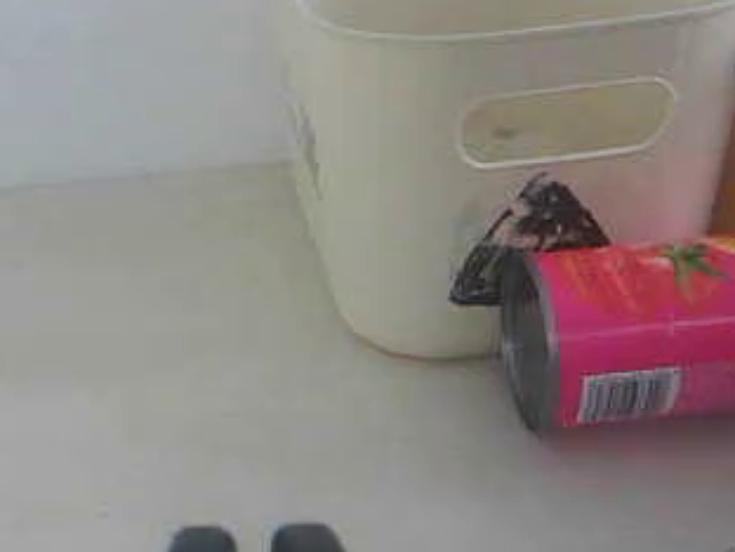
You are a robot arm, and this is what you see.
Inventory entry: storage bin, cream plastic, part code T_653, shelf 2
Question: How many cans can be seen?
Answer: There is one can.

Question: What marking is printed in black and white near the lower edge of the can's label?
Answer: A barcode

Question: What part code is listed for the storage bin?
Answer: T_653

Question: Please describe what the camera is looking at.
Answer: A cream plastic bin with a cut-out handle stands on a pale surface near a white wall. A bright pink can lies on its side in front of it at the right, with a dark, crumpled-looking triangular shape just behind the can. Two dark gripper tips show at the bottom edge.

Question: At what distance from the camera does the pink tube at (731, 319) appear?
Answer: approx. 398 millimeters

